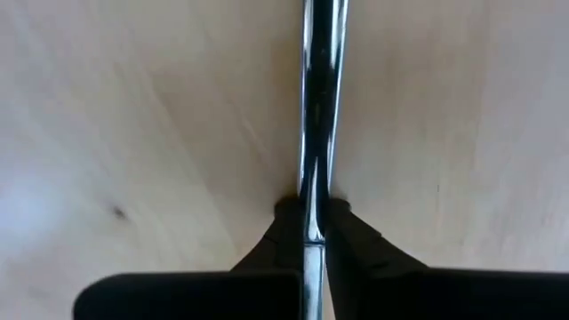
how far the slim utensil @ [317, 106] from the surface at [89, 230]
A) 9.5 centimeters
B) 5.2 centimeters
C) 1.6 centimeters
D) 2.9 centimeters
=> A)
Given 4 centimeters, is the slim utensil @ [317, 106] nearer the camera than that?
A) No
B) Yes
=> A)
Need depth of the surface at [283, 259] from the camera.
A) 9.3 centimeters
B) 6.2 centimeters
C) 13.7 centimeters
D) 4.2 centimeters
=> B)
Is the surface at [373, 177] nearer to the point the photo was taken from than the surface at [159, 24]?
A) Yes
B) No
=> B)
What's the z-distance of the surface at [452, 48] from the camera?
A) 8.3 centimeters
B) 5.4 centimeters
C) 13.0 centimeters
D) 20.1 centimeters
=> A)
What's the distance from my viewpoint to the surface at [89, 230]?
A) 28.1 centimeters
B) 10.6 centimeters
C) 45.6 centimeters
D) 17.3 centimeters
=> B)
The surface at [180, 134] is less than 20 centimeters from camera, true?
A) No
B) Yes
=> B)
